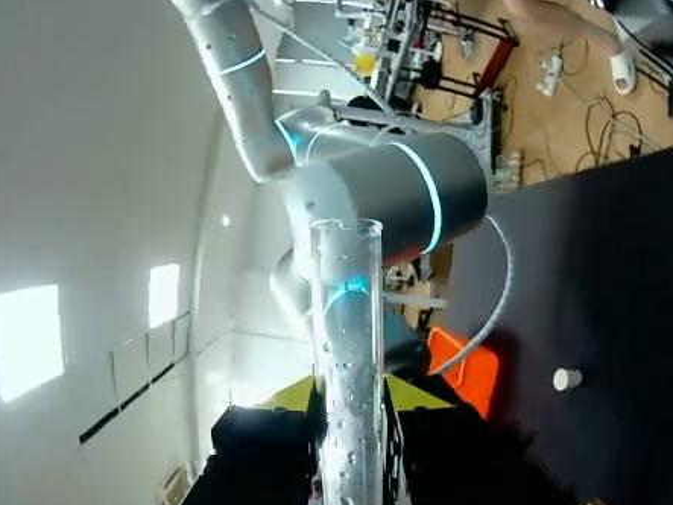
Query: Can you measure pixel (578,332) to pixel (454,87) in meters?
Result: 3.22 m
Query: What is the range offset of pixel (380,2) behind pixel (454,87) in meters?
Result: 1.00 m
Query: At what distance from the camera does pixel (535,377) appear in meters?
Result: 0.31 m
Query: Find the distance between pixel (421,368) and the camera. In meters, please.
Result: 0.24 m
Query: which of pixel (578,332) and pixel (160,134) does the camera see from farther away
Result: Pixel (160,134)
